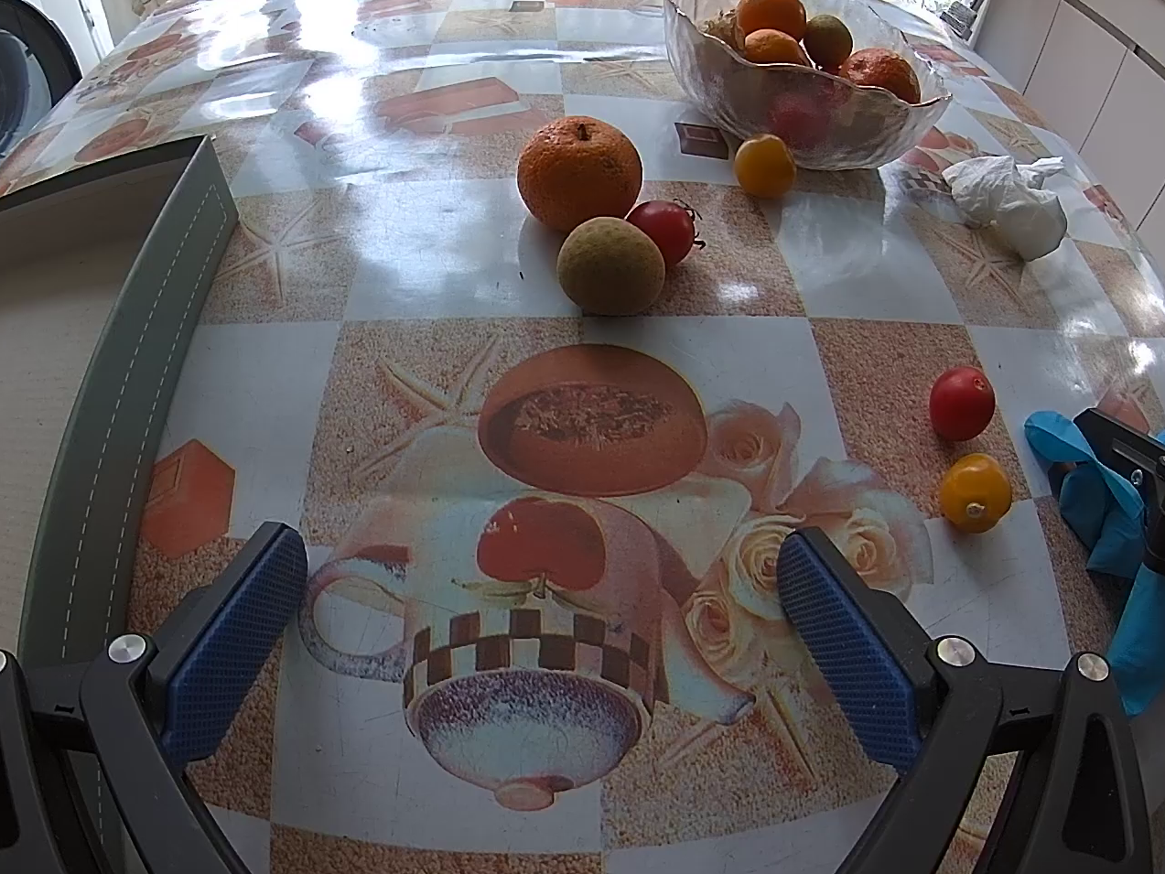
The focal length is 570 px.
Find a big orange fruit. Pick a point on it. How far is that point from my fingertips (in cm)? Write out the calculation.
Where the fingertips would meet: at (536, 515), depth ≈ 13.1 cm
Big orange fruit: at (577, 169), depth ≈ 14.9 cm
Ahead = object depth − fingertip depth = 14.9 − 13.1 = 1.8 cm
Right of the fingertips ≈ 1.1 cm
Down from the fingertips ≈ -8.9 cm
Total distance = √(ahead² + right² + down²) = √(1.8² + 1.1² + (-8.9)²) = 9.1 cm
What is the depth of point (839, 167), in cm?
18.5
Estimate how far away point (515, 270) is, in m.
0.159
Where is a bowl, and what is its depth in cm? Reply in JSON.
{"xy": [835, 124], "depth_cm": 16.2}
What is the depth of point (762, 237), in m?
0.170
